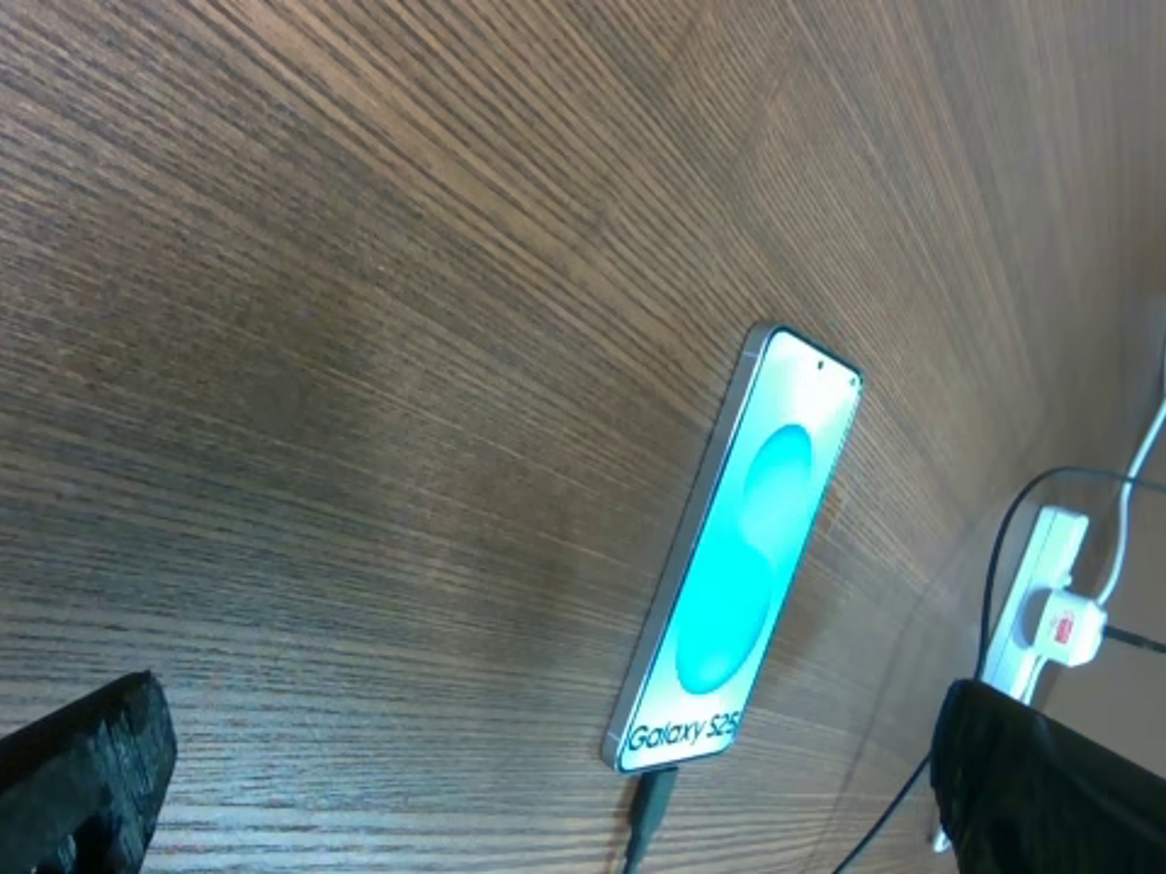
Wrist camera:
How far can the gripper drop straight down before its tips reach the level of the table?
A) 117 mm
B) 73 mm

B

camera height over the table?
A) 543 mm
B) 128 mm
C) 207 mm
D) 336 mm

B

